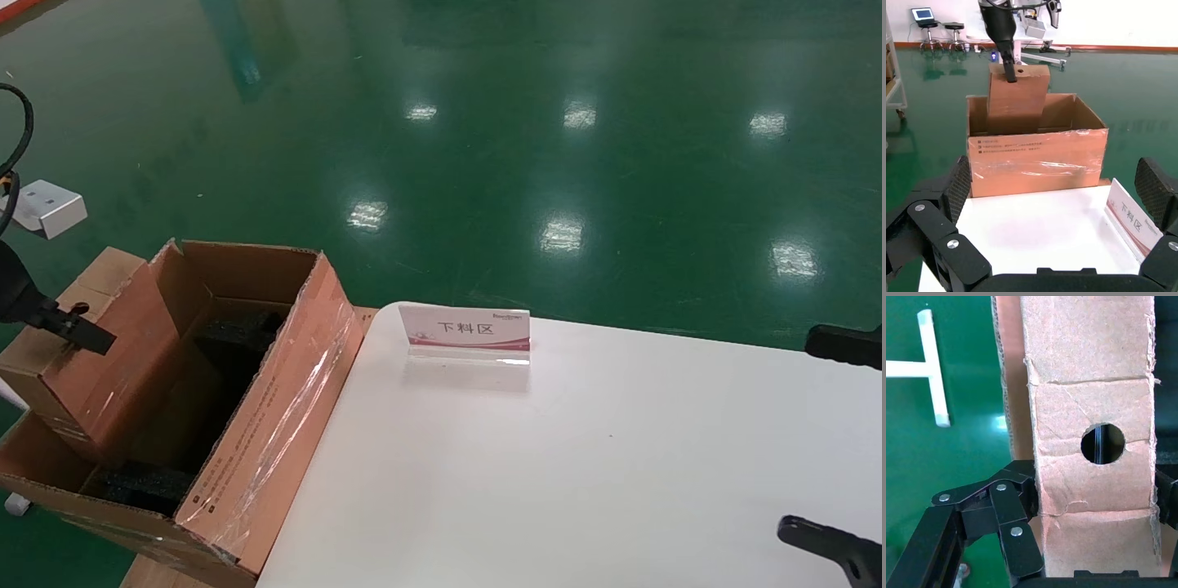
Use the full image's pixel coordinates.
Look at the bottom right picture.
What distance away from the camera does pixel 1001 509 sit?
110mm

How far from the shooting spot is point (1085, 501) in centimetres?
12.4

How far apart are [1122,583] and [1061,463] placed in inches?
2.31

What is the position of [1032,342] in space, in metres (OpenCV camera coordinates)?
(0.001, -0.040, 0.116)

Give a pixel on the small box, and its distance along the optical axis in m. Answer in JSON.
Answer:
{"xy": [1091, 398], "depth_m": 0.116}

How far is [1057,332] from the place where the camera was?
0.373ft

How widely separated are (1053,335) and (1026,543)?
7.8cm

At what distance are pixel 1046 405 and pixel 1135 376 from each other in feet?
0.124

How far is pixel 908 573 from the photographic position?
86 millimetres

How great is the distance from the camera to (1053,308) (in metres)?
0.113

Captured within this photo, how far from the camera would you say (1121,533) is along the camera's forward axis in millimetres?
123

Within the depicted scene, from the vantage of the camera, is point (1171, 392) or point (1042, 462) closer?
point (1042, 462)

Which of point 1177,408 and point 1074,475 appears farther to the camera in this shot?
point 1177,408

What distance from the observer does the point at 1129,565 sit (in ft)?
0.407

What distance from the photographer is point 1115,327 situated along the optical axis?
10.9 cm

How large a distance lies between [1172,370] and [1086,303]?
0.382 metres

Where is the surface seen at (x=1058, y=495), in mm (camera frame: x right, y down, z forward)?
(12, 23, 125)
